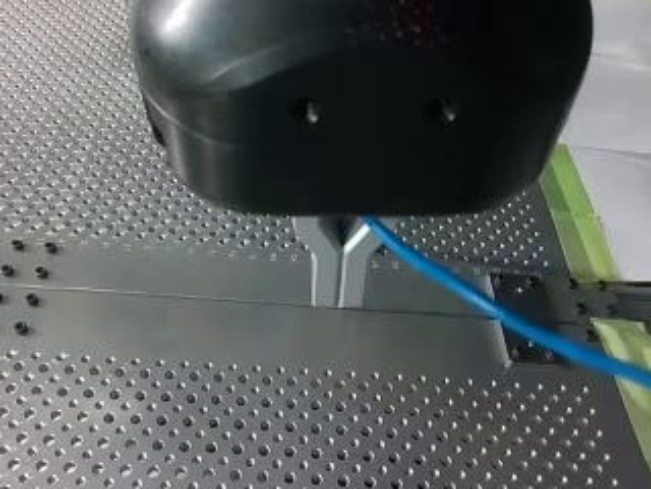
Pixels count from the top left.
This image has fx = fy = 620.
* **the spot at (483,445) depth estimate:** 49.3 centimetres
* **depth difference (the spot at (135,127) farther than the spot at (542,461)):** 20.7 centimetres
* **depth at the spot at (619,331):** 58.3 centimetres
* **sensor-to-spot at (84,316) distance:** 52.3 centimetres
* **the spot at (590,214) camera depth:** 69.0 centimetres
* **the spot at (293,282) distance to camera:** 57.8 centimetres
